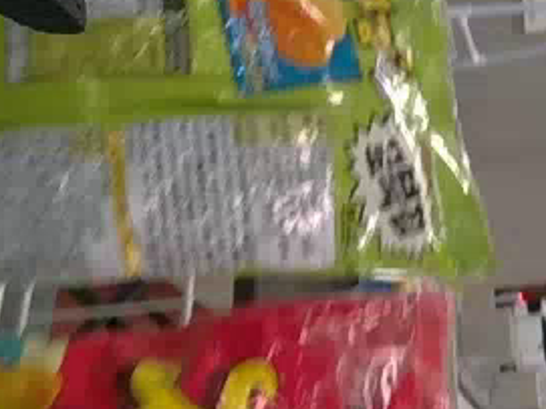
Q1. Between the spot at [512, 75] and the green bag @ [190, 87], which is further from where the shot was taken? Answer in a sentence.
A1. Of the green bag @ [190, 87] and the spot at [512, 75], the more distant from the viewpoint is the spot at [512, 75].

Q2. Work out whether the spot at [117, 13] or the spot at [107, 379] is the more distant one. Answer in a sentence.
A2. Of the spot at [117, 13] and the spot at [107, 379], the one farther from the camera is the spot at [117, 13].

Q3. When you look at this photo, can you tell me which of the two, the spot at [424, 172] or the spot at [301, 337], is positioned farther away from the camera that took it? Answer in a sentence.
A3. Looking at the spot at [424, 172] and the spot at [301, 337], the one further back is the spot at [424, 172].

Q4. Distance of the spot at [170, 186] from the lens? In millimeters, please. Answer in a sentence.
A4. Relative to the camera, the spot at [170, 186] sits at a depth of 291 millimetres.

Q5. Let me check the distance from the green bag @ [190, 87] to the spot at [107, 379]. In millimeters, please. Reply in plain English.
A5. Straight-line distance, the green bag @ [190, 87] to the spot at [107, 379]: 112 millimetres.

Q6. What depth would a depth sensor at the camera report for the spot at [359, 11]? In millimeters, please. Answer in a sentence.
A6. Along the camera's viewing axis, the spot at [359, 11] is 316 millimetres out.

